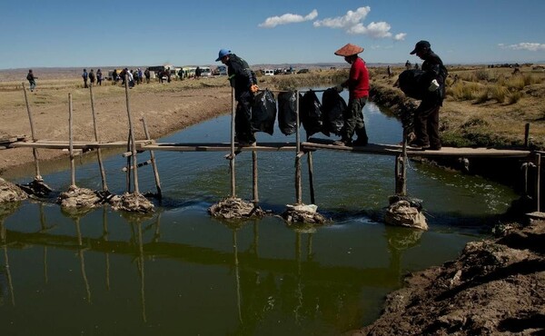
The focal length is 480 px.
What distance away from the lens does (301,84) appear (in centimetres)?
6612

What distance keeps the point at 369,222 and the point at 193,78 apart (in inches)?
2167

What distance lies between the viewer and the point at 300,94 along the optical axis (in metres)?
10.9

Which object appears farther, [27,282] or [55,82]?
[55,82]

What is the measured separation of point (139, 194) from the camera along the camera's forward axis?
11891mm

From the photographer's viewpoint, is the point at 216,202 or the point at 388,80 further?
the point at 388,80

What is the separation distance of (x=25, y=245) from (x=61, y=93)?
27031 mm

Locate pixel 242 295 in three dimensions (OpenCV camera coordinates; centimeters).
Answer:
(-49, 213, 796)

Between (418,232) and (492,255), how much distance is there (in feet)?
9.80

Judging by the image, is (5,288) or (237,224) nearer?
(5,288)

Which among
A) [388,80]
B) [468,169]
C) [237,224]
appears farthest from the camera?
[388,80]

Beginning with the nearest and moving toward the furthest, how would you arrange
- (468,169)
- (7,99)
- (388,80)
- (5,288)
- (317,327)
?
1. (317,327)
2. (5,288)
3. (468,169)
4. (7,99)
5. (388,80)

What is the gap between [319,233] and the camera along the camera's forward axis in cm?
1031

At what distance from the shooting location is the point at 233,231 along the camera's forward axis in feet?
35.3

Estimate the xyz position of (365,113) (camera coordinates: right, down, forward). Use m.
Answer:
(6.36, -3.76, 32.69)

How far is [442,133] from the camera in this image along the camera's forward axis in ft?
60.0

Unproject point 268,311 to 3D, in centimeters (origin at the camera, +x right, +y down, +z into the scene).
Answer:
(-6, 222, 741)

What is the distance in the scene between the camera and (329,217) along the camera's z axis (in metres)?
11.1

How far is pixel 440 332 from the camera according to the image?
5359 millimetres

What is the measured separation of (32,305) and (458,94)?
22956mm

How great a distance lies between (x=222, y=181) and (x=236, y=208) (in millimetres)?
4098

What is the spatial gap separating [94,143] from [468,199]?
385 inches

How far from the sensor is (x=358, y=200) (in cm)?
1242
